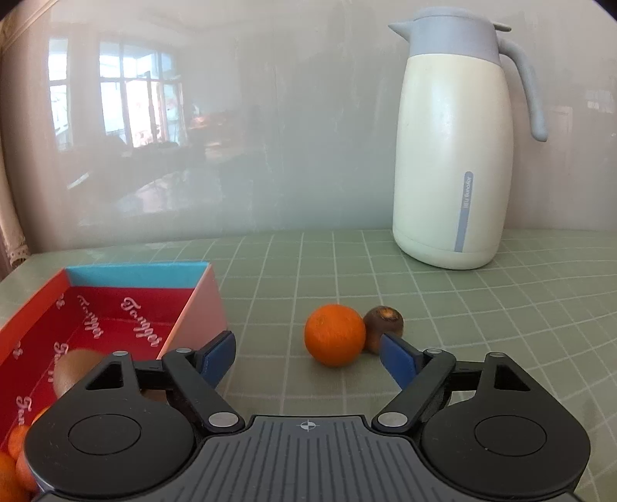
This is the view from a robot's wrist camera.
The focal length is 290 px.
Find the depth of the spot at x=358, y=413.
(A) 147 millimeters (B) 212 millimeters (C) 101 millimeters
A
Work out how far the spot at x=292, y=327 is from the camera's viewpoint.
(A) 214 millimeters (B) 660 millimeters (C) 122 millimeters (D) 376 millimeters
A
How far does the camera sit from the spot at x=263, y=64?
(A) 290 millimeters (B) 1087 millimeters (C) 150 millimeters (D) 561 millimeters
A
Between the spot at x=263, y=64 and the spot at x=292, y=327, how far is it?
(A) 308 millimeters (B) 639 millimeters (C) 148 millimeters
A
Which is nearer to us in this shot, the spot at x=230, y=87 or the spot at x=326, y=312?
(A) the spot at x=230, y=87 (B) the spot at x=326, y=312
B
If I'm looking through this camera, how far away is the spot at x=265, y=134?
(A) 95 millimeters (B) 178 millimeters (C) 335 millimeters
C
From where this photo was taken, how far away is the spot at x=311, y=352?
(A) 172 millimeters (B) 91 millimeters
A
